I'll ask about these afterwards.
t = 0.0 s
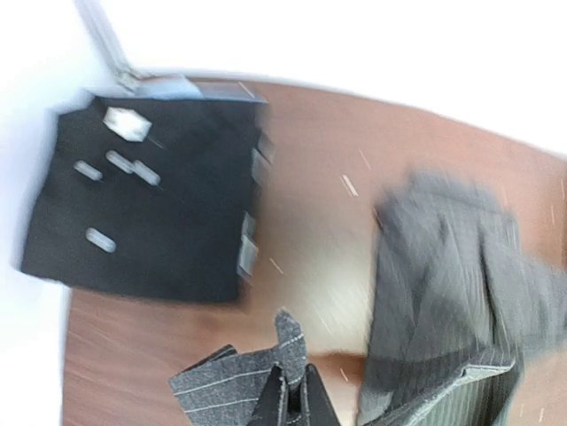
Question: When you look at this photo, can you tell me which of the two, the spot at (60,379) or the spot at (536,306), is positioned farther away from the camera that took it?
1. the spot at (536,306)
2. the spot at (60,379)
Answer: 1. the spot at (536,306)

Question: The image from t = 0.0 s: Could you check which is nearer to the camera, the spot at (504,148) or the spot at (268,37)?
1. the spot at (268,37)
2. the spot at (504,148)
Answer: 1. the spot at (268,37)

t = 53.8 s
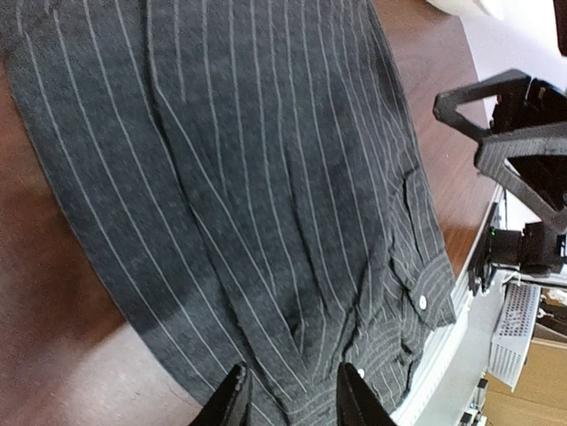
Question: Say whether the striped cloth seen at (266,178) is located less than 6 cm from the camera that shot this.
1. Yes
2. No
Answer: 2. No

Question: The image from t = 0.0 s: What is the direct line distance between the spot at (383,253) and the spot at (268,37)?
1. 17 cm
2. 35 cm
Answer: 2. 35 cm

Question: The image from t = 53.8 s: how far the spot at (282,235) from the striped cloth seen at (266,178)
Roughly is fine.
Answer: 3 cm

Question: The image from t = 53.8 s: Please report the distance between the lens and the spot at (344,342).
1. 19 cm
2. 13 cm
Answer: 1. 19 cm

